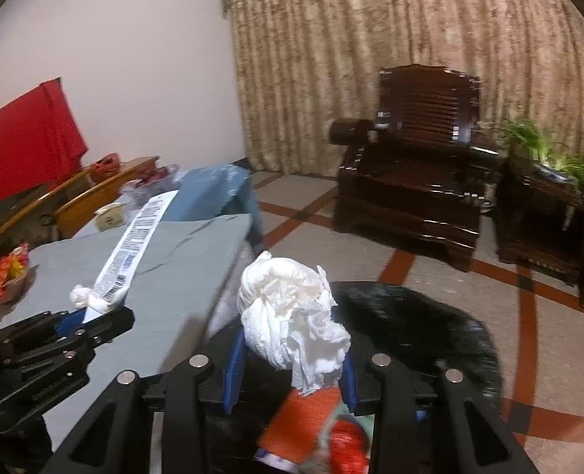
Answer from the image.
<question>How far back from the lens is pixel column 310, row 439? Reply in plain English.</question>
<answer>Depth: 236 millimetres.</answer>
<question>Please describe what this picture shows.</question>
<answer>A black gripper holds a crumpled white wad above a black bin containing colourful items, with a covered table to the left and a dark wooden armchair, a patterned curtain and a green plant behind.</answer>
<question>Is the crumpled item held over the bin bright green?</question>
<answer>No, the crumpled item held over the bin is white.</answer>
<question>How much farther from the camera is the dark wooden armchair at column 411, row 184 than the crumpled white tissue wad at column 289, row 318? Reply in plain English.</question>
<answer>957 millimetres, approximately.</answer>
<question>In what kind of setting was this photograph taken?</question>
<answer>It was taken indoors, in a furnished room with a tiled floor.</answer>
